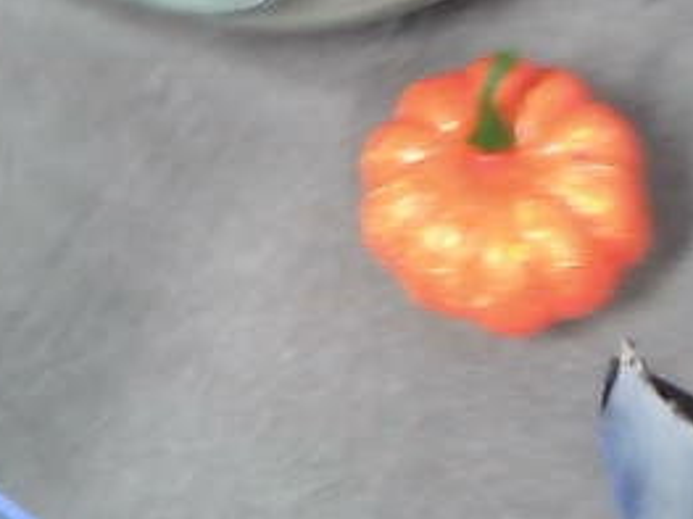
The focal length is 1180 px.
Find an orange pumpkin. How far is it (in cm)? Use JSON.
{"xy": [507, 214], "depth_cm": 32.9}
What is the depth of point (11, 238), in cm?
44.5
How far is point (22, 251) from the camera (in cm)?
44.1
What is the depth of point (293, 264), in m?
0.400
